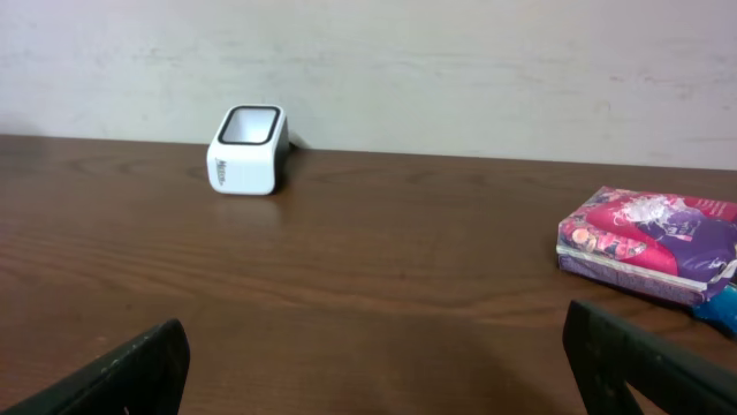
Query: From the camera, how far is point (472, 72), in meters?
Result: The depth is 0.539 meters.
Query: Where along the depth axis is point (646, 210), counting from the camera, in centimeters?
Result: It's 33.5 centimeters away.
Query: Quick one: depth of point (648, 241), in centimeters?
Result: It's roughly 30.3 centimeters from the lens.
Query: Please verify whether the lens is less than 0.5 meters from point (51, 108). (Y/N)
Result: N
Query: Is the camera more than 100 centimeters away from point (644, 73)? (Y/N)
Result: N
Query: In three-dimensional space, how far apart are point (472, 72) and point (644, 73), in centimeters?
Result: The distance is about 23.4 centimeters.
